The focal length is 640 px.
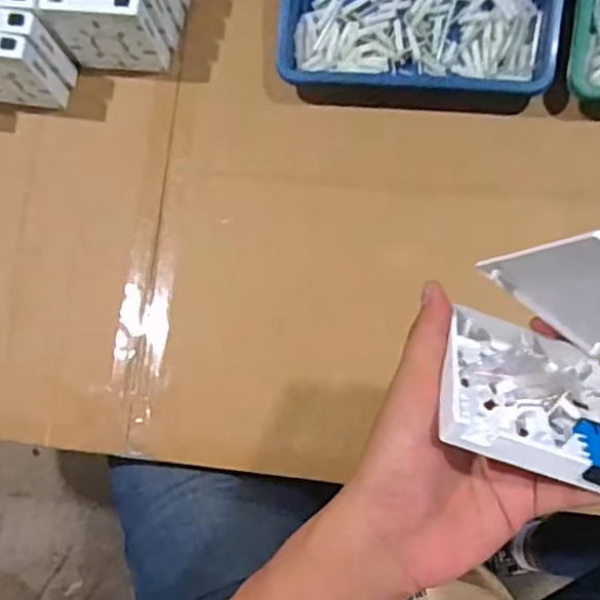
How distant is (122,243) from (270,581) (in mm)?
397

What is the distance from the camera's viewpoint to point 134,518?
57.9 centimetres

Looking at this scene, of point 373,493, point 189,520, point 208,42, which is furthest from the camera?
point 208,42

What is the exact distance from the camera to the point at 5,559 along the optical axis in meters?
1.289

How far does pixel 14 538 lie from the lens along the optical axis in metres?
1.302

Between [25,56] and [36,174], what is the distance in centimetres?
12.0

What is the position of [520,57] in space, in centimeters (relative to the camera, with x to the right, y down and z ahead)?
(19.2, -20.6, 57.9)

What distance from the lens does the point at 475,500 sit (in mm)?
309

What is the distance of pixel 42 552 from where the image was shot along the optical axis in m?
1.290

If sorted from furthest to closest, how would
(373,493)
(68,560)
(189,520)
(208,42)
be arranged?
(68,560), (208,42), (189,520), (373,493)

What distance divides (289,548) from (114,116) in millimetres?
476

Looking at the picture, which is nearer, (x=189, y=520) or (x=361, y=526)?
(x=361, y=526)

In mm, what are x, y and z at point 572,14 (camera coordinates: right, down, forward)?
(228, -234, 560)

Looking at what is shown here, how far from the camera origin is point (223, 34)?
2.115 ft

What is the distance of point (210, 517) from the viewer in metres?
0.541

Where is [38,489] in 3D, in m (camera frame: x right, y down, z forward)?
(-0.545, 0.402, 1.313)

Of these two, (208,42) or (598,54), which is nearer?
(598,54)

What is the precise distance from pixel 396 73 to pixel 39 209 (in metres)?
0.365

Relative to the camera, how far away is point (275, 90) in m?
0.623

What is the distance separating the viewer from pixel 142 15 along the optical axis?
57.2 cm

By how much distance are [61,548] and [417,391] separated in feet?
4.008

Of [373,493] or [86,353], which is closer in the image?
[373,493]

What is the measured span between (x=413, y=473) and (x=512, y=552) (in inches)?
30.33
